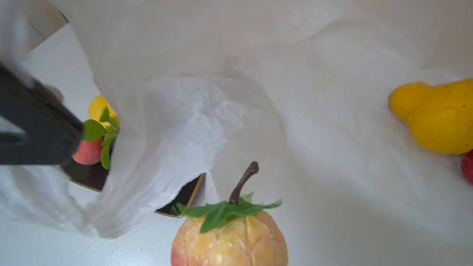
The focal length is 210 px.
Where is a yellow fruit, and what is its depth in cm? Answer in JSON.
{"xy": [449, 115], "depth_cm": 18.5}
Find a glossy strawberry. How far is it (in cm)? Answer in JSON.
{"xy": [228, 249], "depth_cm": 7.6}
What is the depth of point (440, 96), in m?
0.191
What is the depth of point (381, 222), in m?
0.205
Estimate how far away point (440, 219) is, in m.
0.196
